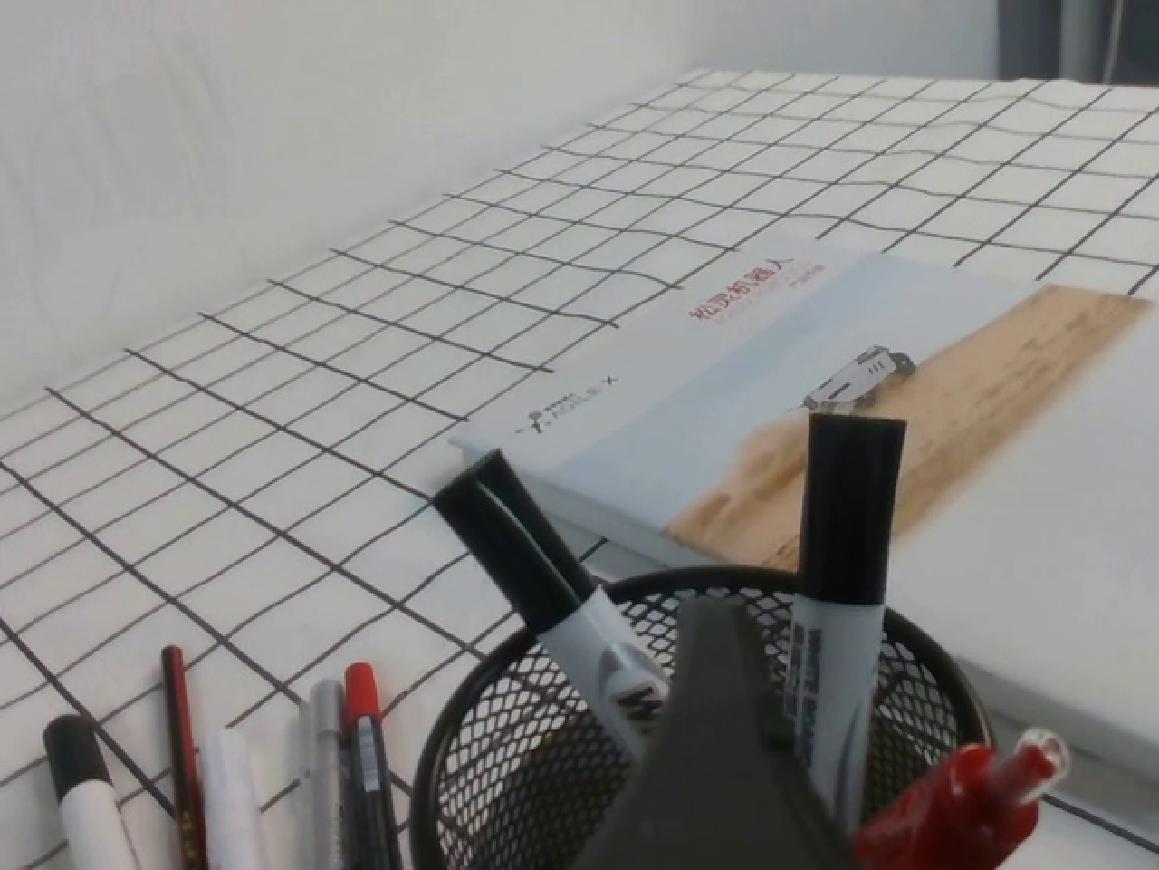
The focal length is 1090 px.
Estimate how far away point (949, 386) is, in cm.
40.2
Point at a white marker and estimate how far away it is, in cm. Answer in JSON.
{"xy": [95, 825], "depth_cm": 30.5}
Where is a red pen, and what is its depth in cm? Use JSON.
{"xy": [967, 814], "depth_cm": 12.0}
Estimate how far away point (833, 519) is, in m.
0.179
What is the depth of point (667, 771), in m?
0.080
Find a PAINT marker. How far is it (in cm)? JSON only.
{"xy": [489, 508], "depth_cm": 18.7}
